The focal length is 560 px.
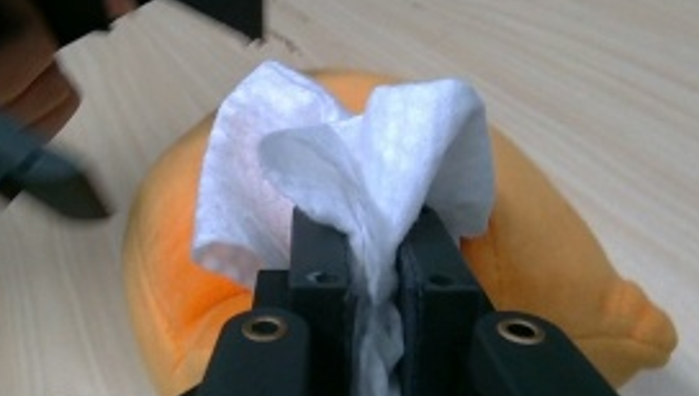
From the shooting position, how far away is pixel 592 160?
0.808ft

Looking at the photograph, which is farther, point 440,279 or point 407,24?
point 407,24

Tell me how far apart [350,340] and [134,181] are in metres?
0.263

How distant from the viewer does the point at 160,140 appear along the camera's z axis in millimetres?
335

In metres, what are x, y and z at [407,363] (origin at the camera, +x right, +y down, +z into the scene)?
(0.008, 0.024, 0.082)

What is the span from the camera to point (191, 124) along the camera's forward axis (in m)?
0.338

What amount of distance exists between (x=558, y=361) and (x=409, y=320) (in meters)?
0.023

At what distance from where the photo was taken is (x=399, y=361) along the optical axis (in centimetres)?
8.6

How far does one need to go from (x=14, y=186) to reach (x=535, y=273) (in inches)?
4.47

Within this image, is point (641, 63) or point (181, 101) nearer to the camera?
point (641, 63)

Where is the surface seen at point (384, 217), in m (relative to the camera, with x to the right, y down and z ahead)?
(0.005, 0.003, 0.091)

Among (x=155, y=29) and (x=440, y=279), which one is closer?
(x=440, y=279)

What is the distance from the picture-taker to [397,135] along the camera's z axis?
0.097 metres

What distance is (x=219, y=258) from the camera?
0.345ft

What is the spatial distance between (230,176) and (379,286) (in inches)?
1.66

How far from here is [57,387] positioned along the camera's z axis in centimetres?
22.5

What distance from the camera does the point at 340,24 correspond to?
14.94 inches

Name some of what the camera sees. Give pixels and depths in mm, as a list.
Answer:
- white wipe [350,165]: 96 mm
